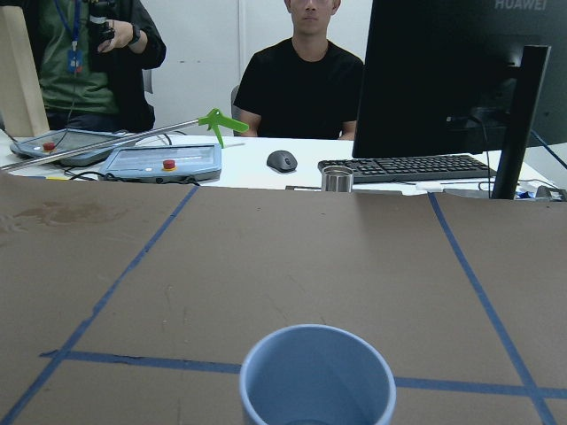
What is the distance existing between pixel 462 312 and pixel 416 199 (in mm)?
285

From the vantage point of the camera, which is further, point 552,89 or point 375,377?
point 552,89

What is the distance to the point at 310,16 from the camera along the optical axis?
1.427 meters

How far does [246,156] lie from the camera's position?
1.193m

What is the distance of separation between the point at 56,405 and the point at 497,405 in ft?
1.107

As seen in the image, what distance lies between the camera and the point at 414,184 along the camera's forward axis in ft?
3.283

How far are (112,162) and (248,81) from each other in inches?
27.85

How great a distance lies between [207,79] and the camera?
2520mm

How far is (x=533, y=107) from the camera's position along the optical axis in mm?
681

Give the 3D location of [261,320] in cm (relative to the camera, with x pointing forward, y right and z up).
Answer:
(40.1, -2.2, -10.8)

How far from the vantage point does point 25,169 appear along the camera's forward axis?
3.449 ft

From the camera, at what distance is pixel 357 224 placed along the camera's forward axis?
23.13 inches

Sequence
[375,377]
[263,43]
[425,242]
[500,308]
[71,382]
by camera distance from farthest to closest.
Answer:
[263,43] > [425,242] > [500,308] > [71,382] > [375,377]

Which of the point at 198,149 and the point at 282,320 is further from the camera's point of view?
the point at 198,149

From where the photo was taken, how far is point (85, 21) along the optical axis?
1609 mm

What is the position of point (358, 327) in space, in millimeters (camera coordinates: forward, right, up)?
(393, 71, -111)

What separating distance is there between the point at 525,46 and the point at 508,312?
47.5cm

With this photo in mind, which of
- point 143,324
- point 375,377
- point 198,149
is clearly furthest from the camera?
point 198,149

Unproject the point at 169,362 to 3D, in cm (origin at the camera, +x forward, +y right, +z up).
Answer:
(35.1, -9.9, -13.0)

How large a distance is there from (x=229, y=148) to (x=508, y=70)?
0.784 metres

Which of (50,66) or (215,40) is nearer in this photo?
(50,66)

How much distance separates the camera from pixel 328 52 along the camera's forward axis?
1538 millimetres

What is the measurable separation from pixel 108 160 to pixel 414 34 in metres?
0.784
